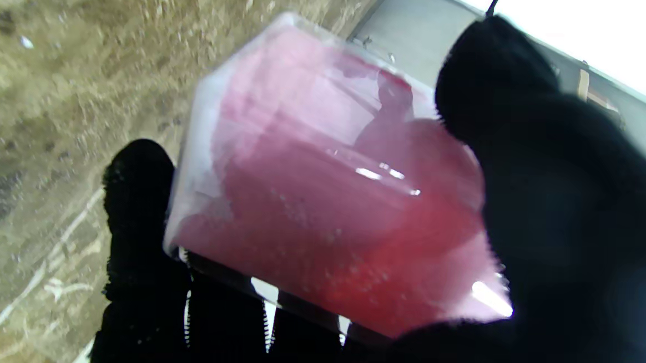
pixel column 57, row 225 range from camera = 194 millimetres
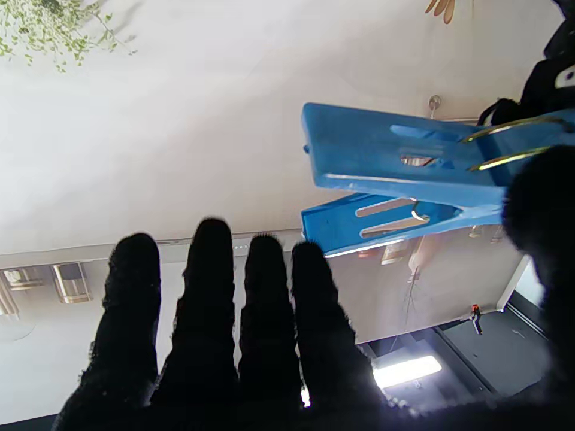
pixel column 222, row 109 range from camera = 630 millimetres
